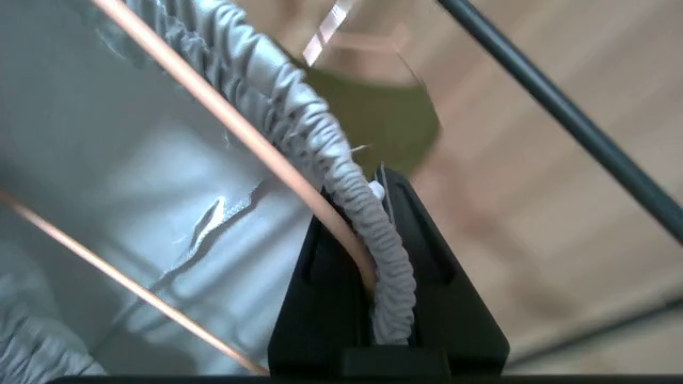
**Please tell me the depth of point (x=295, y=16) as seen from the camera.
A. 35.5 cm B. 249.0 cm C. 130.1 cm D. 68.0 cm**
D

